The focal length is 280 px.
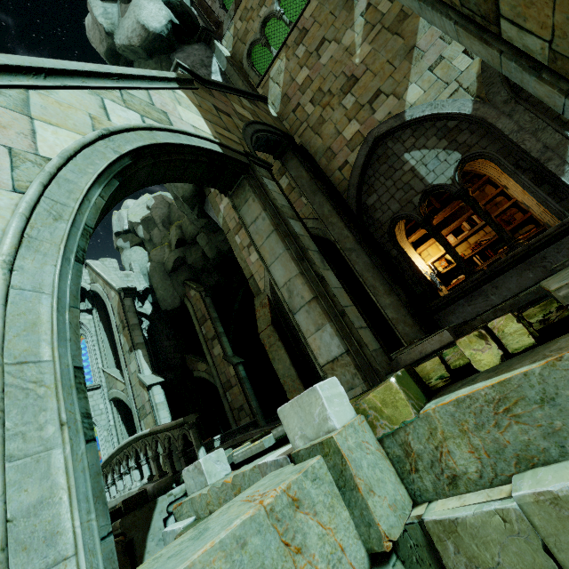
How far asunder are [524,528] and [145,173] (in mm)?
4773

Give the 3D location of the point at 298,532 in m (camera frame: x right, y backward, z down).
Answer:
(0.09, -1.85, 1.61)

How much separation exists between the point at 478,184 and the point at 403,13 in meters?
5.31

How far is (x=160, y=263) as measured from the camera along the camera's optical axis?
80.9 feet

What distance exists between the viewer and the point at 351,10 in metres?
8.55

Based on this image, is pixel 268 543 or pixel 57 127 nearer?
pixel 268 543

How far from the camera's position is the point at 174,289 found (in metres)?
23.8

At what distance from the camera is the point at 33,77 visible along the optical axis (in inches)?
114

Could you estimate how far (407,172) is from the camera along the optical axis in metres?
7.46

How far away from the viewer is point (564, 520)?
5.29 feet

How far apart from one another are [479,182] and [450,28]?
655 centimetres

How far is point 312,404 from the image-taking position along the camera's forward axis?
8.39ft

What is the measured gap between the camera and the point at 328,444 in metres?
2.27

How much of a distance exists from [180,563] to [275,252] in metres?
3.90

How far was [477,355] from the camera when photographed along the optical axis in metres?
2.41

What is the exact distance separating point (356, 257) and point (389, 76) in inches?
202

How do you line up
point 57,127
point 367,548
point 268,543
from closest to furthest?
point 268,543 → point 367,548 → point 57,127

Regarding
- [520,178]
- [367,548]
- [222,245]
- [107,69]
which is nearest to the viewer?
[367,548]

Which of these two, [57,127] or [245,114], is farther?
[245,114]

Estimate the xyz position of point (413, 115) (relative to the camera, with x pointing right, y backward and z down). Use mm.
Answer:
(3307, -7273, -4330)

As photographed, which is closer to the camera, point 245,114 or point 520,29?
point 520,29

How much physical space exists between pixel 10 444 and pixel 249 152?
17.9ft

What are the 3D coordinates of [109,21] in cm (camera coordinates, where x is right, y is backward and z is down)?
(-740, -1205, -1112)
